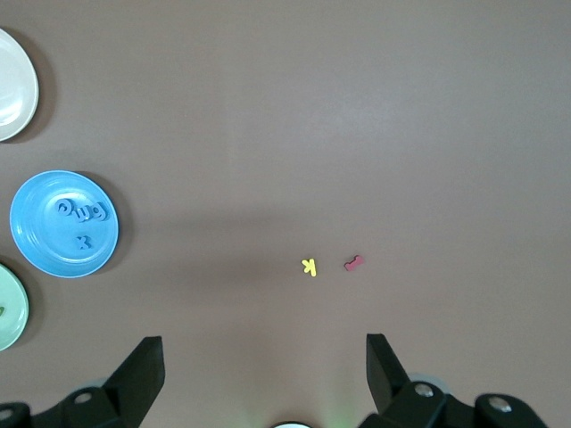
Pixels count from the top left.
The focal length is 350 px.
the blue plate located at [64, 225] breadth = 19.4cm
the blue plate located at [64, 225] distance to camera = 63.6cm
